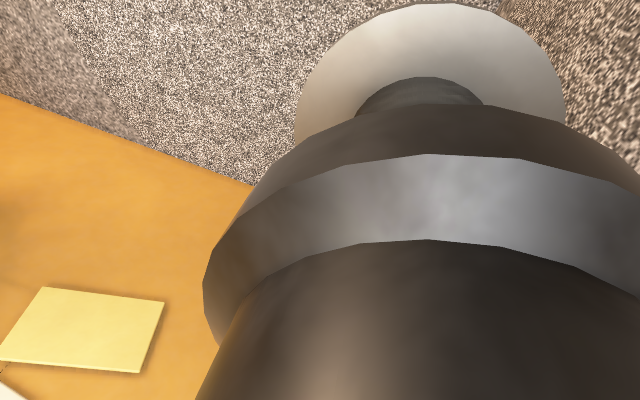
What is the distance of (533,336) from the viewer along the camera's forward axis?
0.108 m

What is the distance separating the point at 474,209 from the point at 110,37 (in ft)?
6.242

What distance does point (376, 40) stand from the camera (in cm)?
41.6

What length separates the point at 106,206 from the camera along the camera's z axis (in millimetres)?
1511

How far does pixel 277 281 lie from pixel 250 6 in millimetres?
1467

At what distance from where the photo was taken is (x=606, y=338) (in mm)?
112

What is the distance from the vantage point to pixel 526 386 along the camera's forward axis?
95 millimetres

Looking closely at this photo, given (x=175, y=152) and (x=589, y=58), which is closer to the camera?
(x=589, y=58)

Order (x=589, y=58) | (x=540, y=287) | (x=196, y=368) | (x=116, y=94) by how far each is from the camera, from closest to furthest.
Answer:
(x=540, y=287)
(x=589, y=58)
(x=196, y=368)
(x=116, y=94)

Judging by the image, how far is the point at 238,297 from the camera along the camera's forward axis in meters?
0.202

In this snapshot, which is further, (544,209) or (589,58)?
(589,58)

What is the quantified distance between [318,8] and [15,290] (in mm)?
1457

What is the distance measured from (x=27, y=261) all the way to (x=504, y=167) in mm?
1583

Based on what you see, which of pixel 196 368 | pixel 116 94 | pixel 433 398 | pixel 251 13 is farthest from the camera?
pixel 116 94

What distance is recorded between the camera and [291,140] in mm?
1678

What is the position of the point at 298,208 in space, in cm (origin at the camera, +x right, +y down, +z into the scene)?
(-1.1, 0.4, 16.8)

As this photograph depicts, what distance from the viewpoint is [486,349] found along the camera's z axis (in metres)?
0.104

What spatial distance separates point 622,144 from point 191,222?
150.8cm

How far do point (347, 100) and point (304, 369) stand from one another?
0.404m

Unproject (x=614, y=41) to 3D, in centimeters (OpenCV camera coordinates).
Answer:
(46.9, -25.2, 54.6)

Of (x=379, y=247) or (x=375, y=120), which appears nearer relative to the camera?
(x=379, y=247)

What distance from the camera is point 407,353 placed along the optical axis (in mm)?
106

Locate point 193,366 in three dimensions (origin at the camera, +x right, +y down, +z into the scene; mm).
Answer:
(-414, 545, 1123)
